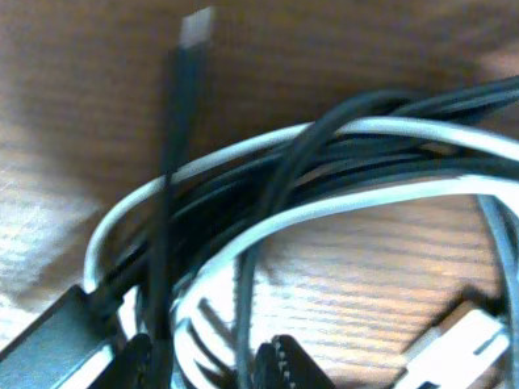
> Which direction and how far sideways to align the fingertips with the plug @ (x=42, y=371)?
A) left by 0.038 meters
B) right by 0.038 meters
A) left by 0.038 meters
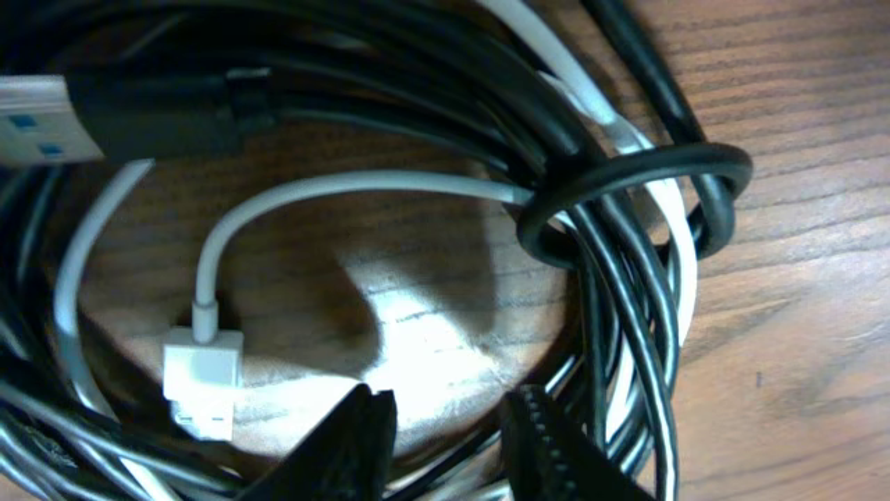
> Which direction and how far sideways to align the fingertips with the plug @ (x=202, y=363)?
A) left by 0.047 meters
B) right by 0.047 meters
A) left by 0.047 meters
